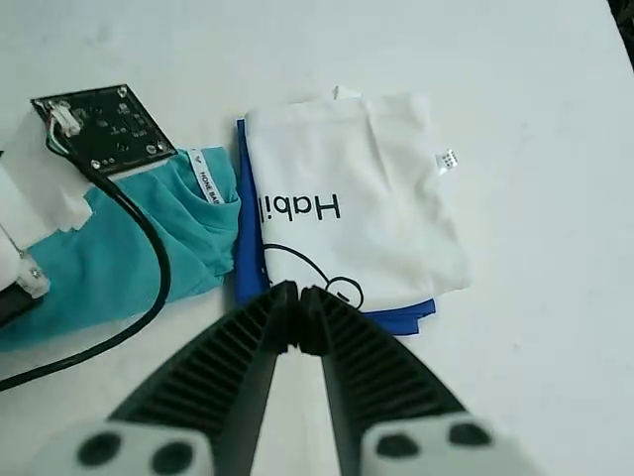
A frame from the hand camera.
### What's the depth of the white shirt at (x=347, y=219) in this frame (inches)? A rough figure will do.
13 inches

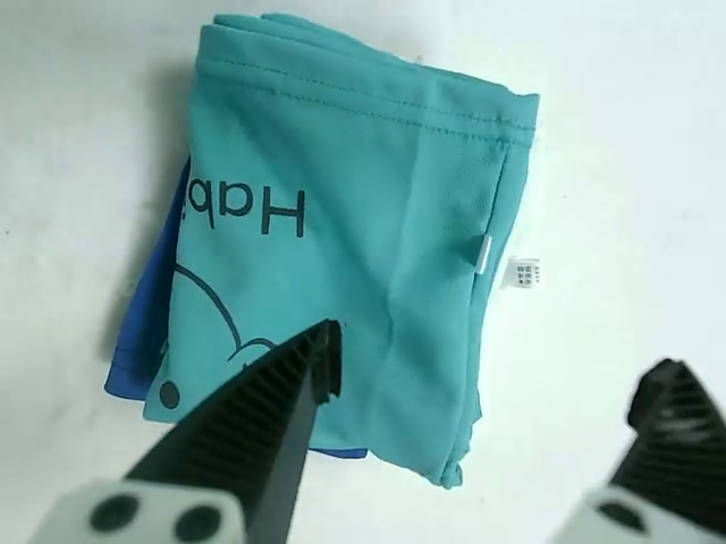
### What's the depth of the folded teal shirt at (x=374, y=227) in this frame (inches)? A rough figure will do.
8 inches

